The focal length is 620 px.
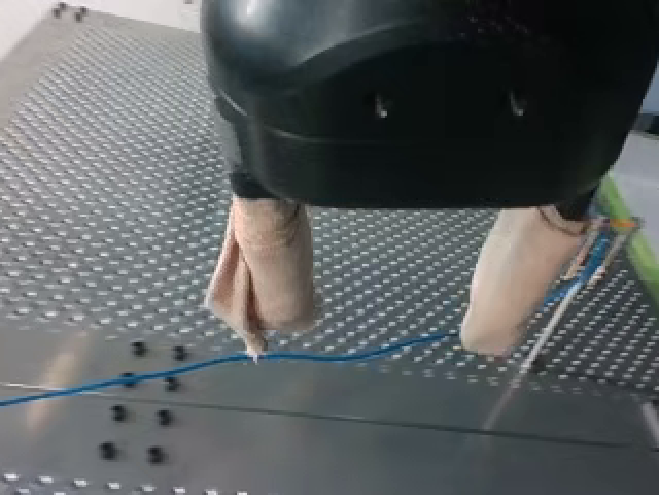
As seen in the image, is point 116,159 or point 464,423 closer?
point 464,423

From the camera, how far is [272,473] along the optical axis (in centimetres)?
42.4

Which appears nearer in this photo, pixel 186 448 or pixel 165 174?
pixel 186 448

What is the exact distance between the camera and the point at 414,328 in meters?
0.568

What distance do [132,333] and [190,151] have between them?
288mm

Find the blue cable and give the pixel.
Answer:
[174, 372]

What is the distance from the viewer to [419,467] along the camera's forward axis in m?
0.451

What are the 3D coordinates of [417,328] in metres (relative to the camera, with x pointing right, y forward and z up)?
(0.080, 0.569, -0.075)

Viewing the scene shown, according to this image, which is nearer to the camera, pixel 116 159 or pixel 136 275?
pixel 136 275

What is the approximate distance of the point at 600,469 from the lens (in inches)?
19.06

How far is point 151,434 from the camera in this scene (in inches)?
16.88

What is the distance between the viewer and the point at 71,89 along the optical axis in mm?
777

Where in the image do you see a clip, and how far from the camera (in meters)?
(606,227), 0.469 meters

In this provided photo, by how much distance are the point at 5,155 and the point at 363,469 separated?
1.549 feet

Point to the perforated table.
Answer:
(42, 186)

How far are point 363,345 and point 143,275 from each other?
7.88 inches

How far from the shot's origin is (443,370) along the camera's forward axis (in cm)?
53.4

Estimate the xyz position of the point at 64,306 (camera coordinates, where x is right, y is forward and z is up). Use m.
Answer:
(-0.208, 0.505, -0.047)

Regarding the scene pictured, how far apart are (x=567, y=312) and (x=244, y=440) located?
1.219 feet

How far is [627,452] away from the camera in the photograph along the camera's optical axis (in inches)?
19.85
